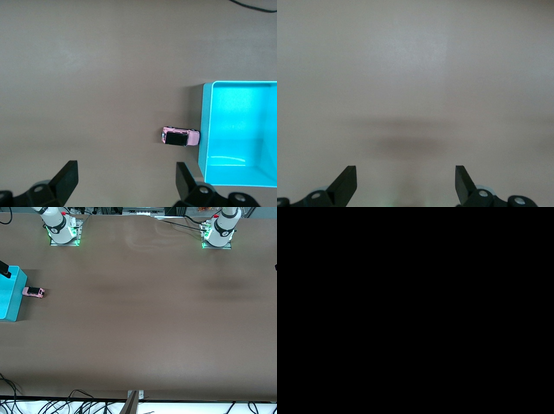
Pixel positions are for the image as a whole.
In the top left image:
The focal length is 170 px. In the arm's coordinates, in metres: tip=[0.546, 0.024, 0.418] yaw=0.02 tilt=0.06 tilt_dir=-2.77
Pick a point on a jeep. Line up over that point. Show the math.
Jeep: at (180, 136)
Spot straight below the gripper: (142, 104)
Offset right in the image ≈ 0.125 m
Offset up in the image ≈ -0.098 m
Image right, in the arm's axes = (cos(yaw), sin(yaw)) = (cos(0.02), sin(0.02)) = (1.000, 0.020)
Image up, in the arm's axes = (-sin(yaw), cos(yaw)) = (-0.020, 1.000)
Move = offset right × image right + offset up × image up = 0.125 × (1.000, 0.020) + (-0.098) × (-0.020, 1.000) = (0.127, -0.096) m
New position = tip + move = (0.546, 0.024) + (0.127, -0.096) = (0.673, -0.072) m
Distance to move = √(0.127² + (-0.096)²) = 0.159 m
Already lined up (within 0.02 m)? 0.159 ≥ 0.02, so no
